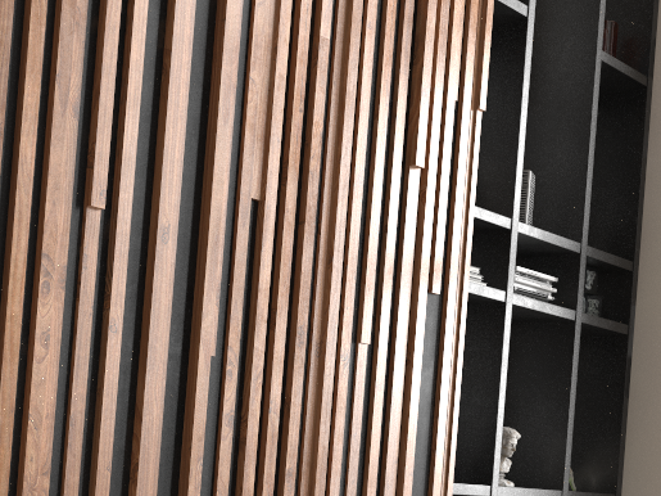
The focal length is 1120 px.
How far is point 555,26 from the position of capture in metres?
5.15

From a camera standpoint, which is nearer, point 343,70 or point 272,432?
point 272,432

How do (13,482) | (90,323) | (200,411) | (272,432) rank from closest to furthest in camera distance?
(13,482), (90,323), (200,411), (272,432)

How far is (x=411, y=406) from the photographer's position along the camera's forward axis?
12.0ft

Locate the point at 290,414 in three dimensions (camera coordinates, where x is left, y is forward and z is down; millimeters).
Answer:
(113, 3252, 481)

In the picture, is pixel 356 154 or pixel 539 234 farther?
pixel 539 234

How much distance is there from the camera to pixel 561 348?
4.79m

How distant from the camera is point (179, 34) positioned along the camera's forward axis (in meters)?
3.04

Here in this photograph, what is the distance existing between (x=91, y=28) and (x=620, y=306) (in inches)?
120

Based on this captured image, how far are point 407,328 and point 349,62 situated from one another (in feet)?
2.77

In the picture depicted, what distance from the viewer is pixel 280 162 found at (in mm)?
3336

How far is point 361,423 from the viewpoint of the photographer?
3.51m

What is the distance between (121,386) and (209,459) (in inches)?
14.5

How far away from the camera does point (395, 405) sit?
362 cm

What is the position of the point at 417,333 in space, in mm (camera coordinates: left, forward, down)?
(-283, 3711, 280)

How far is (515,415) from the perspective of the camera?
4868 millimetres

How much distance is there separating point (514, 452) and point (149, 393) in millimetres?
2386

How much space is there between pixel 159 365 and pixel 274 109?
83cm

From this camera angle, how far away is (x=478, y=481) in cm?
432

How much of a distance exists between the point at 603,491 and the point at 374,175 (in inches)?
86.0

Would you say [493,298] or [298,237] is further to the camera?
[493,298]

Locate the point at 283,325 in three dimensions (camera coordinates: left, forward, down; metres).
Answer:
(0.14, 3.26, 0.22)

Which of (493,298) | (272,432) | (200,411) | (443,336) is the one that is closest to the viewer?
(200,411)
